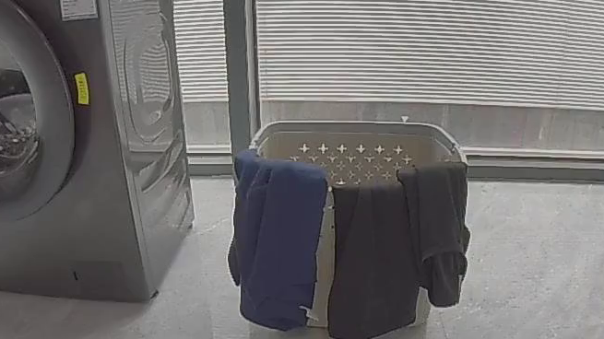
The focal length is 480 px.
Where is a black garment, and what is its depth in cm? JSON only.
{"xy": [433, 189], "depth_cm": 74.4}
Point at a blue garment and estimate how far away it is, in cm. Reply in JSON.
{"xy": [280, 199], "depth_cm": 76.0}
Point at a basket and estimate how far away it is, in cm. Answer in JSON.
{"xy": [360, 155], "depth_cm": 100.9}
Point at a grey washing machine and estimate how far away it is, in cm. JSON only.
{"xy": [16, 17], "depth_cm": 70.8}
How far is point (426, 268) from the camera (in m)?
0.757
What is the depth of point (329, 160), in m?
1.019
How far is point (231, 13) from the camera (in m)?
1.311
